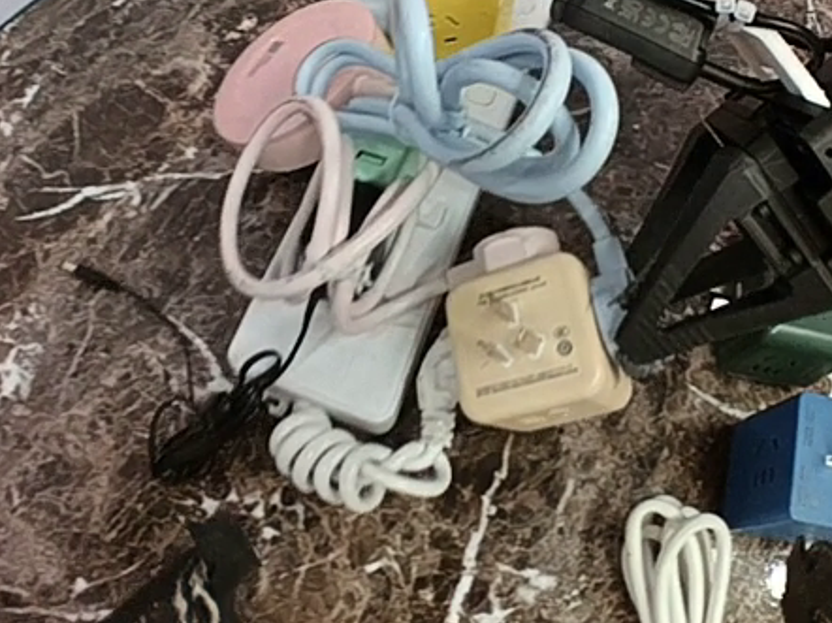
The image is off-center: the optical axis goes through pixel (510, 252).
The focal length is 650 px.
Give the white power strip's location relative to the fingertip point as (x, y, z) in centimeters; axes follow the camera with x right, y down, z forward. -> (-6.7, -0.3, 16.4)
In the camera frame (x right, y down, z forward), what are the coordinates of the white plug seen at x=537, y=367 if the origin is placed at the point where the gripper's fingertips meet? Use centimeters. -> (0.7, -1.3, 13.8)
